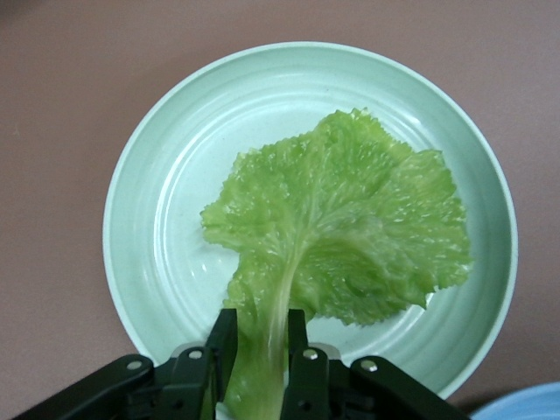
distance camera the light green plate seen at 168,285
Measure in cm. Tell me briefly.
Roughly 16 centimetres from the viewpoint.
